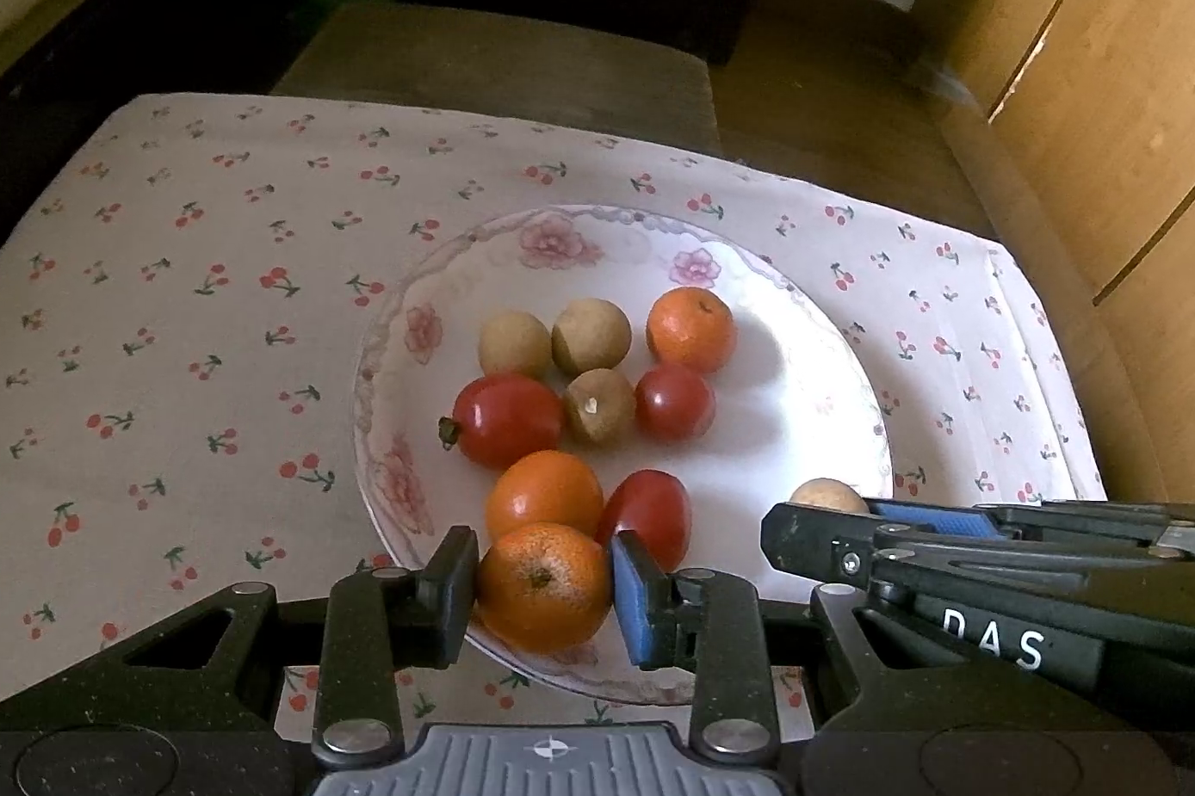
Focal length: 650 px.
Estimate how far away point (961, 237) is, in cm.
33.9
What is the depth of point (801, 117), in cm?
91.4
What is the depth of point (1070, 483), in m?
0.255
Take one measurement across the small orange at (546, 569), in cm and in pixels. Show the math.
Physical size ≈ 3.1 cm
Opposite edges: (537, 653), (552, 522)
Size in pixels = √((552 - 537)² + (653 - 522)²) = 132 px
